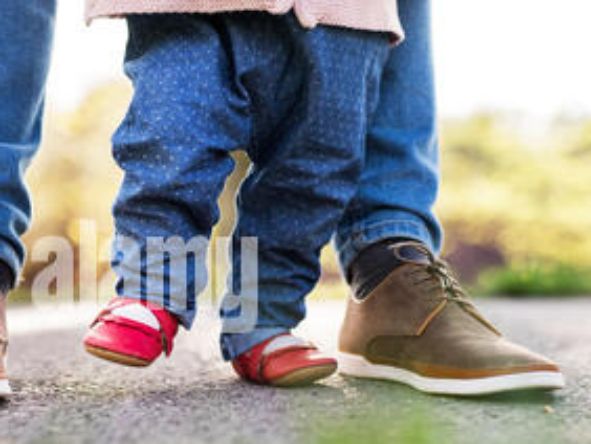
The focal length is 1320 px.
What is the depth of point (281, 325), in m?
1.458
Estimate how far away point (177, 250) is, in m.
1.385
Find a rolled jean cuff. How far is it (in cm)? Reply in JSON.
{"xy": [380, 233], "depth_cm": 150.7}
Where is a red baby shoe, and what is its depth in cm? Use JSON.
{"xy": [283, 363], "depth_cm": 139.6}
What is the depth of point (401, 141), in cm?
153.1
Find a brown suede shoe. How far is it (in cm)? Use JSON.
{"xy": [434, 336], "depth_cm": 139.1}
